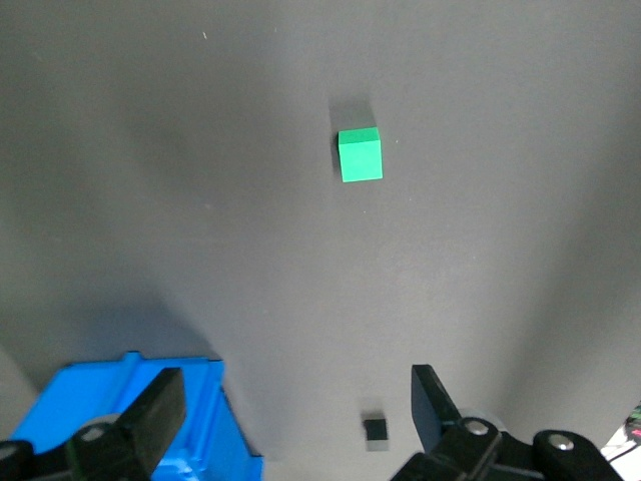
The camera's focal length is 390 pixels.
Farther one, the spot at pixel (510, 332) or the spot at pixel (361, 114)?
the spot at pixel (510, 332)
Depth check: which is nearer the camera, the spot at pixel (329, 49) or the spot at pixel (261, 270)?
the spot at pixel (329, 49)
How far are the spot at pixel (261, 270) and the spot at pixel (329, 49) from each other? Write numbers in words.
twenty-four centimetres
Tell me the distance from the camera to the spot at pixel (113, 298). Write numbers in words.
forty-eight centimetres
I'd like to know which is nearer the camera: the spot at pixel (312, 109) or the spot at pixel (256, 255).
the spot at pixel (312, 109)
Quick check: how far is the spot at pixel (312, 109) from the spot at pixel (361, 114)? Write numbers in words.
four centimetres
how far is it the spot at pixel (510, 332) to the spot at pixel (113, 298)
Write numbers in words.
fifty centimetres
